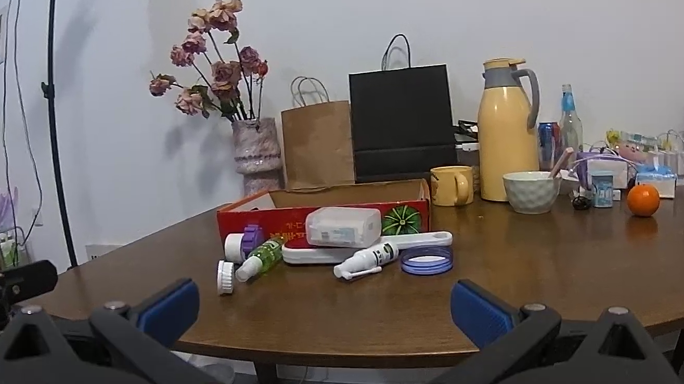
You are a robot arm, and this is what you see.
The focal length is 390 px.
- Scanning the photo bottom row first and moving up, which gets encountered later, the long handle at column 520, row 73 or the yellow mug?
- the long handle
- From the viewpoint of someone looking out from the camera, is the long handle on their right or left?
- right
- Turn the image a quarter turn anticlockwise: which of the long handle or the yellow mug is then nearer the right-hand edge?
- the yellow mug
